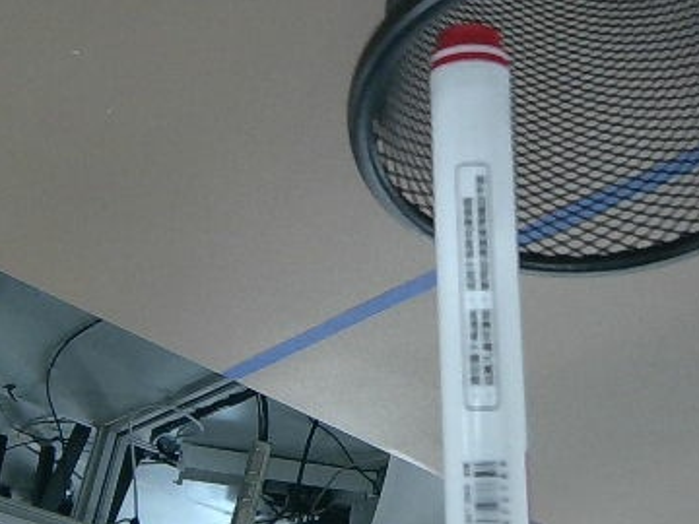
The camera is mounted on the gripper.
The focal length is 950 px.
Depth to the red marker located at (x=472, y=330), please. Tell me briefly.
0.14 m.

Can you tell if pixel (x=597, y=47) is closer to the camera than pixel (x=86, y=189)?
yep

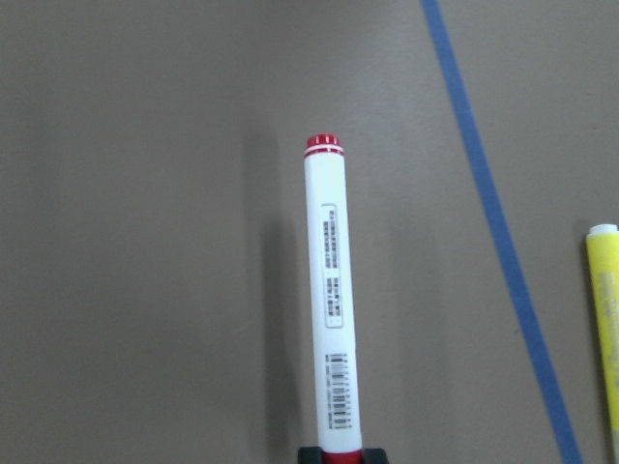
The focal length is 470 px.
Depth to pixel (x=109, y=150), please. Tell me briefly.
0.21 m.

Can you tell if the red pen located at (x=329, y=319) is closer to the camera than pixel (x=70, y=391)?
yep

